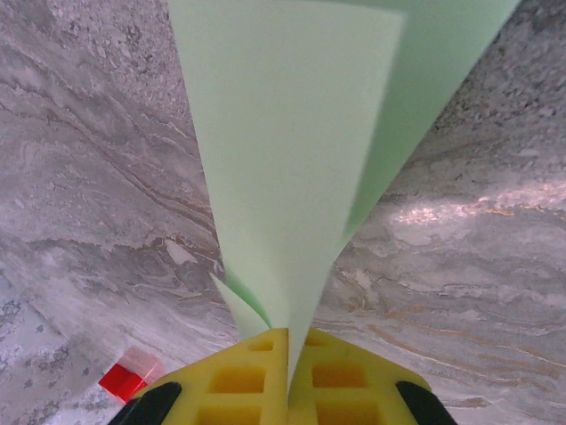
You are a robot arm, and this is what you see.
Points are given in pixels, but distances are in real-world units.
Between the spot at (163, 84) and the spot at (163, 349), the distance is 275 mm.
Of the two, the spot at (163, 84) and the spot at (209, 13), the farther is the spot at (163, 84).
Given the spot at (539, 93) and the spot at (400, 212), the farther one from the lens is the spot at (400, 212).
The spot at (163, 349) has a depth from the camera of 321 mm.
